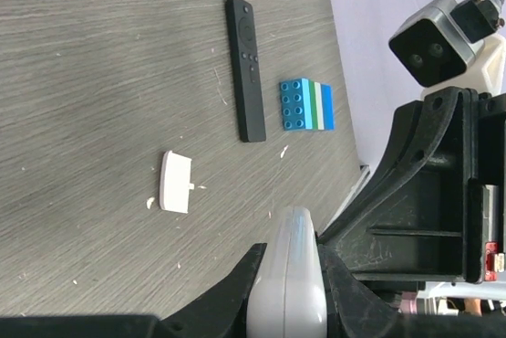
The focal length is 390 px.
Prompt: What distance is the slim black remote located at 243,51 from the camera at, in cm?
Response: Approx. 41.6 cm.

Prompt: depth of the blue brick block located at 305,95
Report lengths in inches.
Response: Approx. 19.8 in.

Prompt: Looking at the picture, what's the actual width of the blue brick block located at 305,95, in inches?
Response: Approx. 2.5 in.

